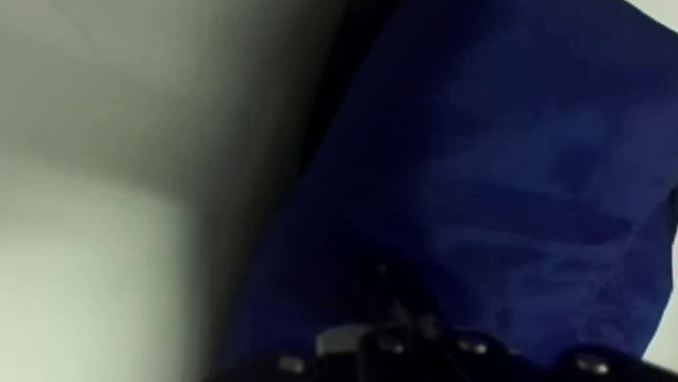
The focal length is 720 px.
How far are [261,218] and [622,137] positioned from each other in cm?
10.5

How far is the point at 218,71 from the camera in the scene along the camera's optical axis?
7.84 inches

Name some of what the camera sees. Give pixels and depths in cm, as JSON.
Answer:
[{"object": "black-rimmed tray", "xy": [354, 63], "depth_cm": 20.2}, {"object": "cloth", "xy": [534, 124], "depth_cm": 19.3}]

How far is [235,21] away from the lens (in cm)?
20.0

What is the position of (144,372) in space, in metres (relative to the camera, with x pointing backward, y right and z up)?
(-0.200, -0.056, -0.052)

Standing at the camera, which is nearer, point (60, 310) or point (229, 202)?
point (60, 310)

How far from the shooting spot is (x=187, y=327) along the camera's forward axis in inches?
8.19

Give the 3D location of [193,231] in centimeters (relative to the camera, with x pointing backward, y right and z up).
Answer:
(-20.3, -4.2, -1.2)

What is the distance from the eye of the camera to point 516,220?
0.644 feet

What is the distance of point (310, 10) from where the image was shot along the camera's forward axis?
8.63 inches

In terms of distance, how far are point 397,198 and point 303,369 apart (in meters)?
0.07

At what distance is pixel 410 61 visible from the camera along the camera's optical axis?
182 millimetres

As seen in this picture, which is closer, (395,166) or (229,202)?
(395,166)

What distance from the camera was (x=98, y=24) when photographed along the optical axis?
0.17 metres

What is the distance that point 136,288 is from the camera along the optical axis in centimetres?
19.3

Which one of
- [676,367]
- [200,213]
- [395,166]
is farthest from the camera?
[676,367]
